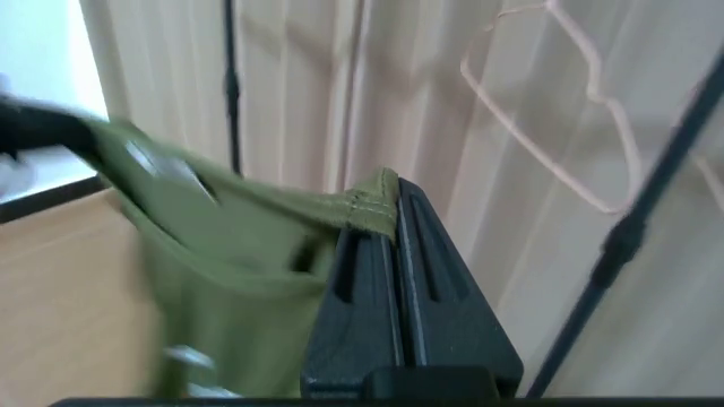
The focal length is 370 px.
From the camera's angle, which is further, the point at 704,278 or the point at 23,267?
the point at 23,267

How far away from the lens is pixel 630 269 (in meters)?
0.69

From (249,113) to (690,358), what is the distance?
1104 mm

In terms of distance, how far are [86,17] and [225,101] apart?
0.60 m

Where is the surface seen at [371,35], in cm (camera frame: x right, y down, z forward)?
(1.9, -34.0, 73.5)

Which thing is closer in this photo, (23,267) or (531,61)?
(531,61)

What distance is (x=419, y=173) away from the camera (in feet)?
2.70

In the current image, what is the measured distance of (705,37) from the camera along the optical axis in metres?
0.51

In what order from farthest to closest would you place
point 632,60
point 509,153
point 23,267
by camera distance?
1. point 23,267
2. point 509,153
3. point 632,60

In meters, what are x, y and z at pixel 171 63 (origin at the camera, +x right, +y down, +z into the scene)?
(-0.547, -0.408, 1.051)

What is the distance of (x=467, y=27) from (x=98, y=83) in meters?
1.27

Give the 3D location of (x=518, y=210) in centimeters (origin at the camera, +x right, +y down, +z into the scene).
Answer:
(31.8, 1.0, 75.1)

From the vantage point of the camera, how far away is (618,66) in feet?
1.87

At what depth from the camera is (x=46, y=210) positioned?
1.53 meters

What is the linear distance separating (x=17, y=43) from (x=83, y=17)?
0.35m

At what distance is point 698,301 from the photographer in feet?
2.15

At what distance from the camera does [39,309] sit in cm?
114.9

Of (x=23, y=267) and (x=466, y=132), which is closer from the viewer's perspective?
(x=466, y=132)

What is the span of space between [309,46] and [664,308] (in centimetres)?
87.8

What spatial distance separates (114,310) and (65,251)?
0.41 m

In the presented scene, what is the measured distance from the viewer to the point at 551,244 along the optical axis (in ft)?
2.45

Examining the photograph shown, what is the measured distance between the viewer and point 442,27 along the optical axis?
2.189 ft

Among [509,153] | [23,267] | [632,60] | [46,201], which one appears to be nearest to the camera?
[632,60]
